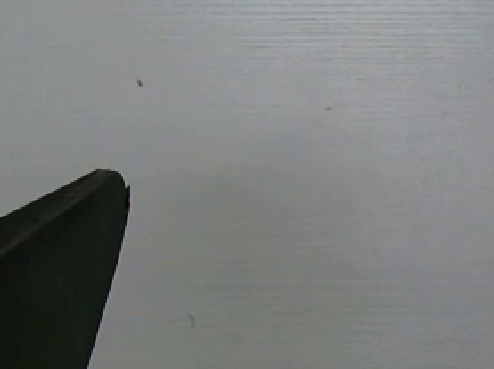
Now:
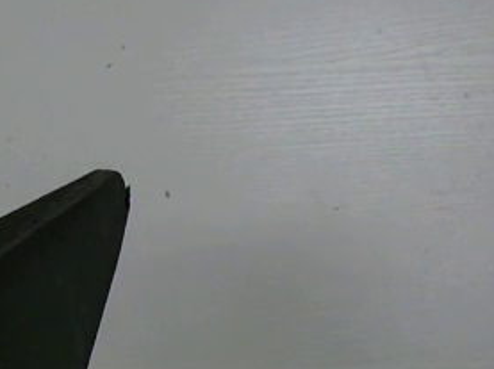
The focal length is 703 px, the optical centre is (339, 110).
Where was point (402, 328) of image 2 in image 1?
[393, 242]
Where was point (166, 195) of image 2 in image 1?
[139, 84]
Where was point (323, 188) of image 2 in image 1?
[314, 85]
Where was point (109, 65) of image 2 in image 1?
out of view
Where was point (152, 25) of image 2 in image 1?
out of view
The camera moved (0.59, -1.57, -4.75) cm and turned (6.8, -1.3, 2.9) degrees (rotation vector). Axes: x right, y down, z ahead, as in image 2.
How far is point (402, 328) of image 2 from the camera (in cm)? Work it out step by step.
In image 1: (393, 242)
Lens distortion: small
Corrected for the turn = (393, 242) rotated by (-6.8, 1.3, -2.9) degrees = (420, 328)
Shift in x = 420 − 402 = 18 px
Pixels from centre = 420 − 339 = 81 px
Depth = (focal length × move right − pixels from centre × move ahead) ÷ shift = (703 × 0.59 − 81 × (-4.75)) ÷ 18 = (414.77 − (-384.75)) ÷ 18 = 799.52 ÷ 18 = 44.4 cm
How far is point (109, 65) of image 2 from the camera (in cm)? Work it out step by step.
In image 1: out of view, so can't triangulate
Depth by eye ≈ 46.9 cm
